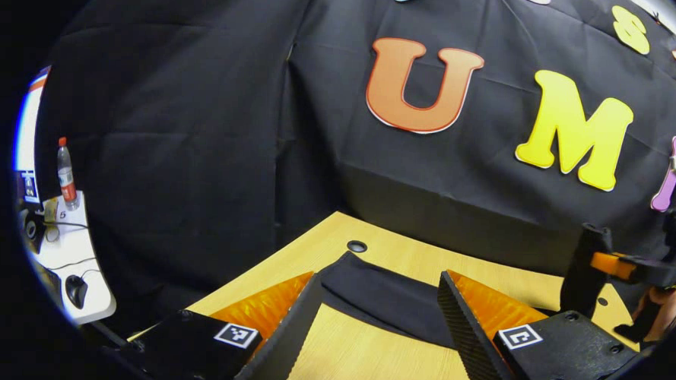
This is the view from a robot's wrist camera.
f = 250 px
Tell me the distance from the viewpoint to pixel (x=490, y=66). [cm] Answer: 47.1
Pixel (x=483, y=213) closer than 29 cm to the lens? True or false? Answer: false
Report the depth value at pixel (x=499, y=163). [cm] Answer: 51.7
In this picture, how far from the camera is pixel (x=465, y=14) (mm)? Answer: 448
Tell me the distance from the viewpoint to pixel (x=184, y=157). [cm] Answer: 60.6
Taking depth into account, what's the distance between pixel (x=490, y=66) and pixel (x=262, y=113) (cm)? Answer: 68.7
